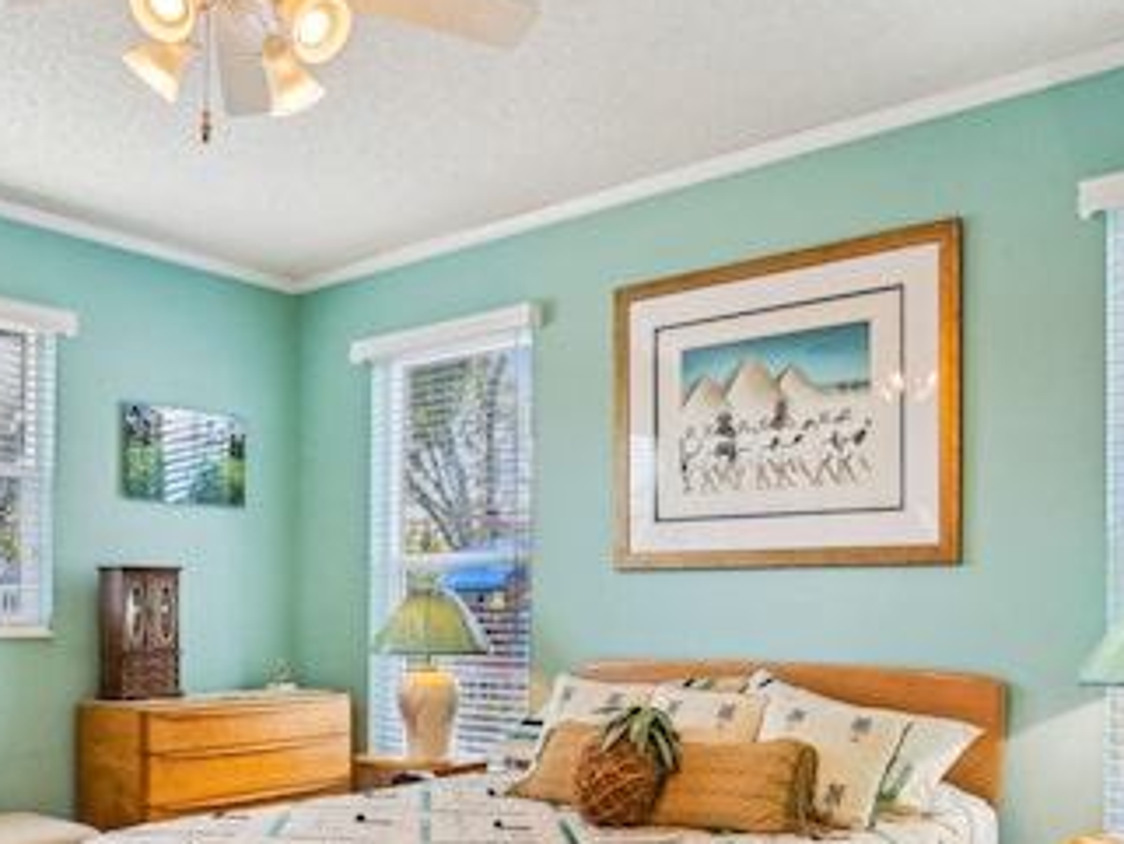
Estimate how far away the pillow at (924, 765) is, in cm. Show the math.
Edges: (948, 718), (909, 815)
Real size ≈ 28.2 cm
Size in pixels = √((948 - 909)² + (815 - 718)²) = 105 px
Focal length ≈ 1130 px
Distance = focal length × real size / size in pixels = 1130 × 28.2 / 105 = 303.5 cm
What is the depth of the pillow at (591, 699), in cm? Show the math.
Edges: (545, 703), (656, 690)
Real size ≈ 36.2 cm
Size in pixels = √((656 - 545)² + (703 - 690)²) = 112 px
Distance = focal length × real size / size in pixels = 1130 × 36.2 / 112 = 365.2 cm
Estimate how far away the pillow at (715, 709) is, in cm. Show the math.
Edges: (651, 701), (764, 712)
Real size ≈ 33.8 cm
Size in pixels = √((764 - 651)² + (712 - 701)²) = 114 px
Distance = focal length × real size / size in pixels = 1130 × 33.8 / 114 = 335.0 cm
